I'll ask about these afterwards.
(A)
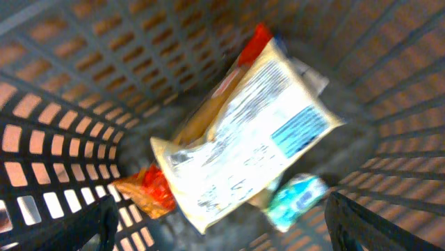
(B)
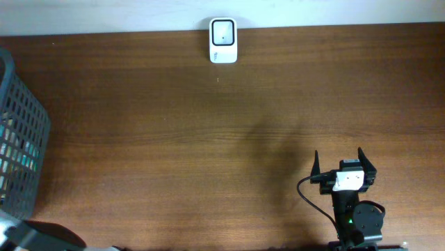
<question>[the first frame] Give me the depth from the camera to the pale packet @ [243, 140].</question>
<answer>24.9 centimeters</answer>
